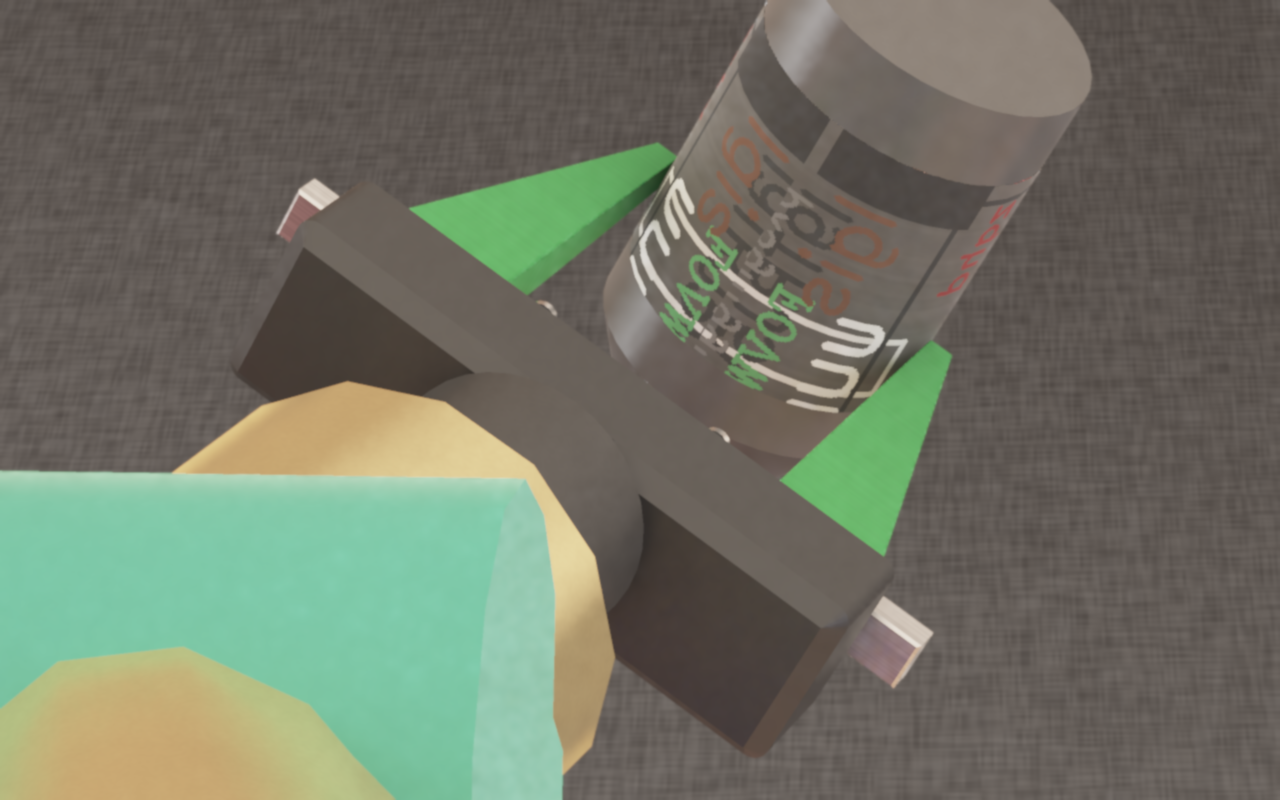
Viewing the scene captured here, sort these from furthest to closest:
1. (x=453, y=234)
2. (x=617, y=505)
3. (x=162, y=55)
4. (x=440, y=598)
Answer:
1. (x=162, y=55)
2. (x=453, y=234)
3. (x=617, y=505)
4. (x=440, y=598)

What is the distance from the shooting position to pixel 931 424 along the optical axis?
2834 millimetres

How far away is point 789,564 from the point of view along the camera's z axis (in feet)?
2.295

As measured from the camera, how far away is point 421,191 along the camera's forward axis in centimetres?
308.0

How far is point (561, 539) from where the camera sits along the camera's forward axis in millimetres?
653

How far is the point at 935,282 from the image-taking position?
776 millimetres

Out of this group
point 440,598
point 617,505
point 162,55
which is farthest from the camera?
point 162,55

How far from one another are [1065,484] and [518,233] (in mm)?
2041

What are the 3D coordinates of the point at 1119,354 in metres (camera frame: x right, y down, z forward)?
(0.299, -0.028, 2.884)

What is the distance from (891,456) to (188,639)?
8.01 inches

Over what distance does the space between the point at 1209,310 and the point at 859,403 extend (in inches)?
84.72

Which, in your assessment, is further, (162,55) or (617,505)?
(162,55)

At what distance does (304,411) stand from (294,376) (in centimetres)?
6.5

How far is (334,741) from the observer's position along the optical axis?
0.569 meters

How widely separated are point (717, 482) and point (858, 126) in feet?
0.255

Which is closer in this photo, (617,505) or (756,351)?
(617,505)

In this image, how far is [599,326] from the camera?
293.9cm

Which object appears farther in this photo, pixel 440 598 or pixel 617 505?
pixel 617 505

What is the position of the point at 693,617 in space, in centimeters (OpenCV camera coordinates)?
(0.8, 3.3, 70.6)

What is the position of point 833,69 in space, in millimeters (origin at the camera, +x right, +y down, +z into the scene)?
(32, -54, 753)

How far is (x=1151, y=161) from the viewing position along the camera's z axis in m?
3.062

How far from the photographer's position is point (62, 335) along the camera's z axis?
2964 millimetres

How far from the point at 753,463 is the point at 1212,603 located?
1.987m
